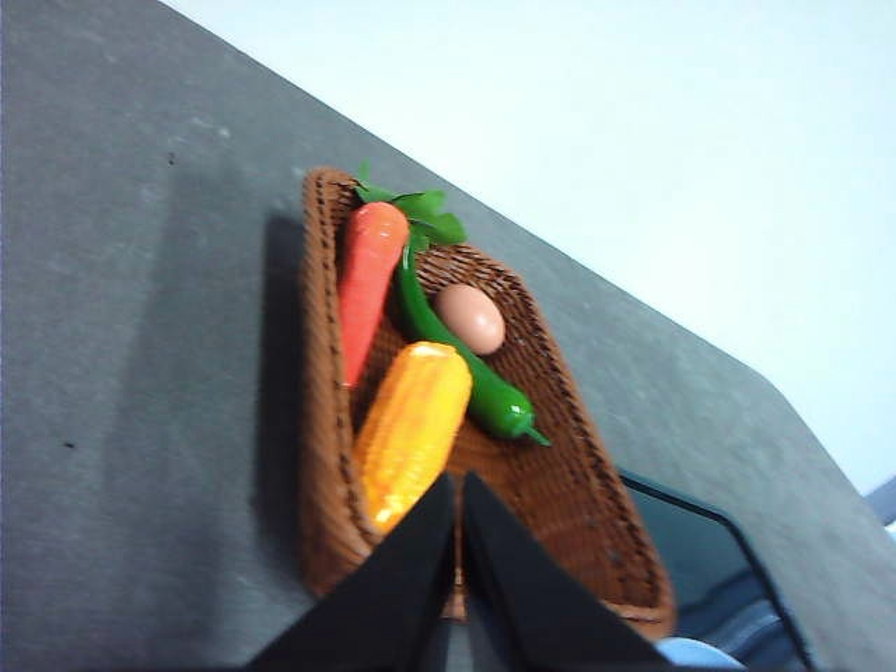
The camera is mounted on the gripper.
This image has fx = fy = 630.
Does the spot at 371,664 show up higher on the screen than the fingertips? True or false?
false
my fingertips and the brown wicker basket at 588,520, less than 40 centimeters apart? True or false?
true
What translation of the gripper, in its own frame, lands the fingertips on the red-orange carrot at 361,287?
5.6 centimeters left, 3.0 centimeters down, 24.5 centimeters forward
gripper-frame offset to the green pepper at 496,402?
2.2 centimeters right, 10.3 centimeters down, 24.6 centimeters forward
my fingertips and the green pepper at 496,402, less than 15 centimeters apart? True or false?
false
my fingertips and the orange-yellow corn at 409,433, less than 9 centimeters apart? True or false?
false
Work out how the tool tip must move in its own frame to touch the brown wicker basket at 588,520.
7.1 centimeters right, 14.8 centimeters down, 19.0 centimeters forward
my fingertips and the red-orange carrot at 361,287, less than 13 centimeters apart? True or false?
false
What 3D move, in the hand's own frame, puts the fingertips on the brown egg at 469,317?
0.7 centimeters right, 7.1 centimeters down, 31.5 centimeters forward
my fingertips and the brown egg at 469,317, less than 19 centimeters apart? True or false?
false
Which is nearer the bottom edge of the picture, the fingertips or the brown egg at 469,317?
the fingertips
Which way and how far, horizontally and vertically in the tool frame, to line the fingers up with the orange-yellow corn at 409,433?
2.3 centimeters left, 6.8 centimeters down
